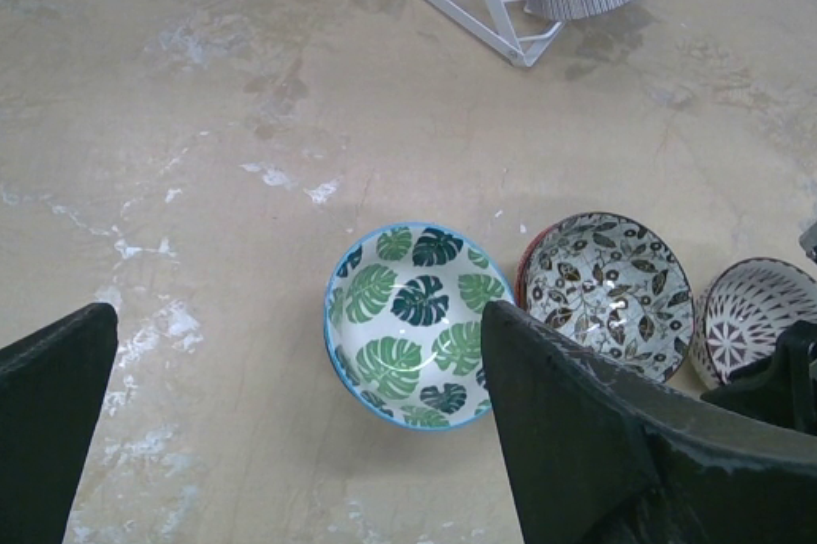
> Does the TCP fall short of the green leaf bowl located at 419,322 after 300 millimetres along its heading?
nope
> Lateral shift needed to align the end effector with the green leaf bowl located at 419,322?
right 6.8 centimetres
